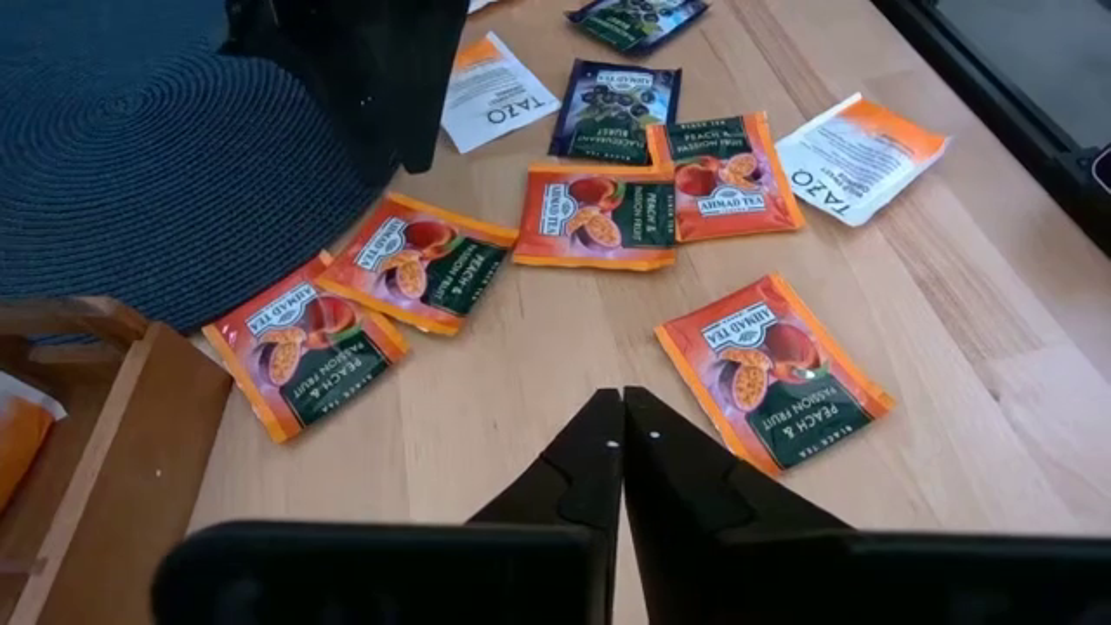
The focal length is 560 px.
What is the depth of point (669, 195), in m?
0.280
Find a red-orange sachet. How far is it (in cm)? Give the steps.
Pixel: (775, 368)
Opposite edges: (726, 297), (825, 446)
Apparent size = √((825 - 726)² + (446 - 297)²) = 179 px
Real size ≈ 7.3 cm
Distance = focal length · real size / apparent size = 560 · 7.3 / 179 = 22.8 cm
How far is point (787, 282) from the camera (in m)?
0.255
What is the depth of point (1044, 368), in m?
0.229
